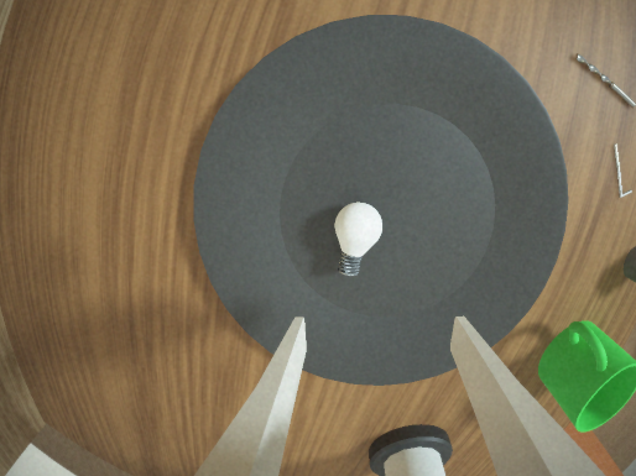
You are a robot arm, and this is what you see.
Query: Of the point at (53, 256) and the hex key near (619, 176), which has the smaller depth? Format: JSON
Result: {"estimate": "hex key near (619, 176)"}
Query: Tell me the distance from the camera to the plate near (395, 152). Report lengths in centimeters. Format: JSON
Result: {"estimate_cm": 19.0}
Query: how far between the mug near (585, 377) and the plate near (395, 152)
Report lengths in centimeters. Format: JSON
Result: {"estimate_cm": 24.3}
